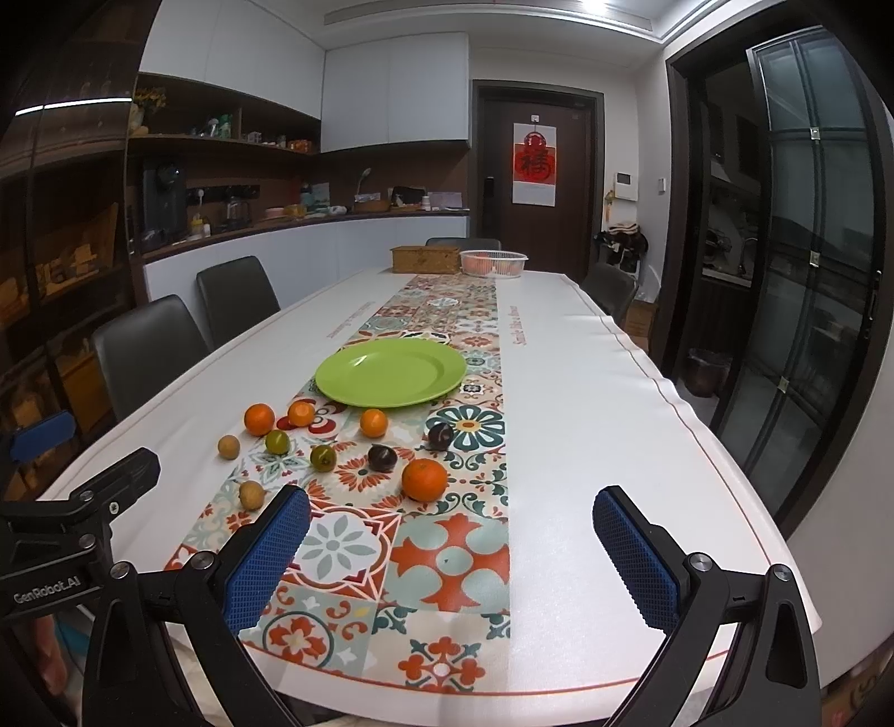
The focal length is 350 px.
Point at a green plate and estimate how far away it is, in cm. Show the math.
Position in the image: (389, 372)
Opposite edges: (314, 376), (465, 369)
Apparent span = sqrt((465 - 314)^2 + (376 - 369)^2) = 151 px
Actual span ≈ 21.7 cm
Distance = focal length * actual span / apparent span = 350 * 21.7 / 151 = 50.3 cm
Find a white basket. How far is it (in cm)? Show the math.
Position in the image: (482, 263)
Opposite edges: (461, 263), (524, 263)
Apparent span = 524 - 461 = 63 px
Actual span ≈ 23.7 cm
Distance = focal length * actual span / apparent span = 350 * 23.7 / 63 = 131.7 cm
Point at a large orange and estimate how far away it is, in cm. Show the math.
Position in the image: (423, 478)
Opposite edges: (402, 480), (447, 480)
Apparent span = 447 - 402 = 45 px
Actual span ≈ 3.9 cm
Distance = focal length * actual span / apparent span = 350 * 3.9 / 45 = 30.3 cm
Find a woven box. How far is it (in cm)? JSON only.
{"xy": [408, 258], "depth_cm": 125.4}
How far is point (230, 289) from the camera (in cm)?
109.1
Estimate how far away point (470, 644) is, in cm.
17.8
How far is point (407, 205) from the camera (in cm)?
211.4
